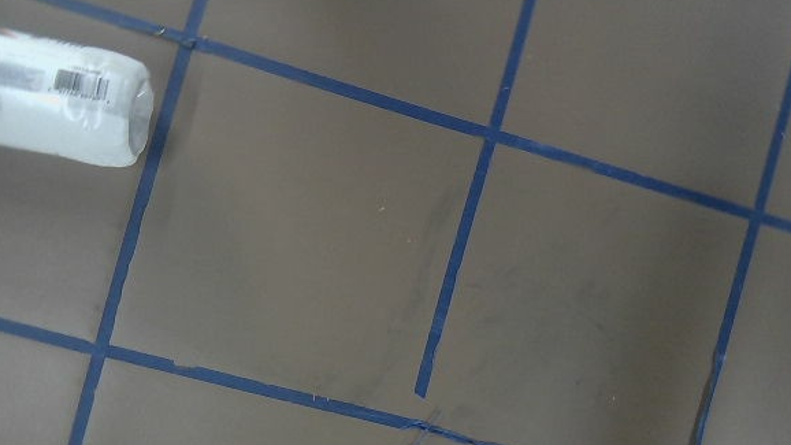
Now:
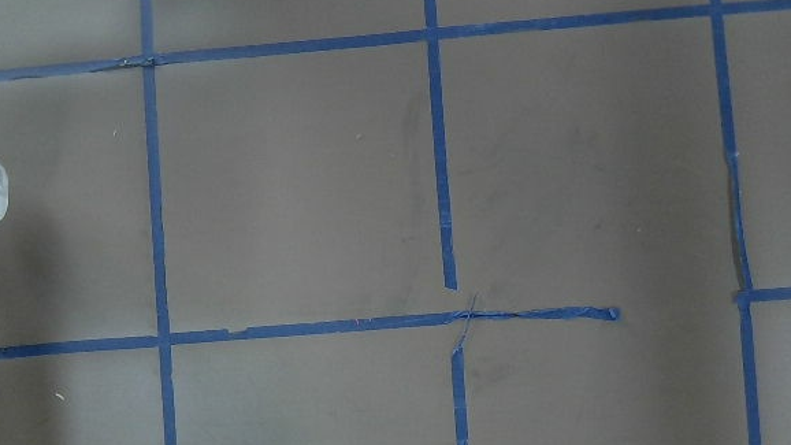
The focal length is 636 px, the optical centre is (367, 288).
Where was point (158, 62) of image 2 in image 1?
[198, 47]
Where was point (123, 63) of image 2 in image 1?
[159, 32]
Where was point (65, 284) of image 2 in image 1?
[7, 250]
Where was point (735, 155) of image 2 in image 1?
[723, 358]
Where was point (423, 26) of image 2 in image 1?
[486, 123]
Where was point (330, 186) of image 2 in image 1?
[335, 250]
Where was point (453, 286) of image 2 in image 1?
[422, 394]
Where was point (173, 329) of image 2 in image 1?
[113, 341]
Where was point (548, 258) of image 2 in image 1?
[522, 396]
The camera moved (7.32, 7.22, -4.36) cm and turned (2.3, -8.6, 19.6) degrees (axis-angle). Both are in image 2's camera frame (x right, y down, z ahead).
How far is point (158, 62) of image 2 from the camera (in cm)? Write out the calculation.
In image 1: (198, 47)
Lens distortion: small
Without the rotation = (198, 47) rotated by (-2.3, 8.6, -19.6) degrees = (234, 135)
Disparity in x = 234 - 158 = 76 px
Pixels from centre = 234 - 367 = -133 px
Depth = (focal length * move right - pixels from centre * move ahead) / disparity = (636 * 7.32 - (-133) * (-4.36)) / 76 = (4655.52 - 579.88) / 76 = 4075.64 / 76 = 53.6 cm
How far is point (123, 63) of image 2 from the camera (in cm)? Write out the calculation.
In image 1: (159, 32)
Lens distortion: small
Without the rotation = (159, 32) rotated by (-2.3, 8.6, -19.6) degrees = (196, 135)
Disparity in x = 196 - 123 = 73 px
Pixels from centre = 196 - 367 = -171 px
Depth = (focal length * move right - pixels from centre * move ahead) / disparity = (636 * 7.32 - (-171) * (-4.36)) / 73 = (4655.52 - 745.56) / 73 = 3909.96 / 73 = 53.6 cm
